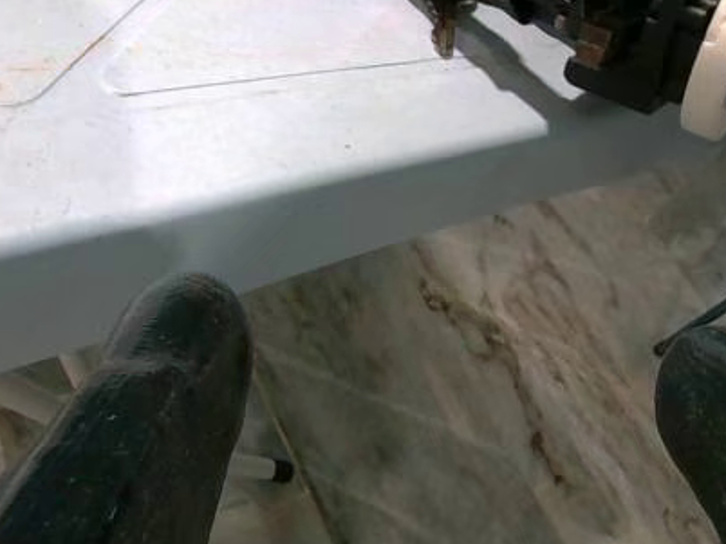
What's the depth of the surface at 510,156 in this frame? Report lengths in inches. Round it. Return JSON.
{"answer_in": 8}
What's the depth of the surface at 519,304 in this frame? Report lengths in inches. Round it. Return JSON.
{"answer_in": 47}
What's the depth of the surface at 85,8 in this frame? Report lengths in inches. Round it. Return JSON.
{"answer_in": 7}
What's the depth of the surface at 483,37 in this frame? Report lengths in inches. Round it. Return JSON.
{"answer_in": 9}
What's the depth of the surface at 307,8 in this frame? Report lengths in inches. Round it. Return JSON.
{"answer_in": 8}
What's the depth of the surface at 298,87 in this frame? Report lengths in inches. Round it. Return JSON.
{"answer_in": 8}
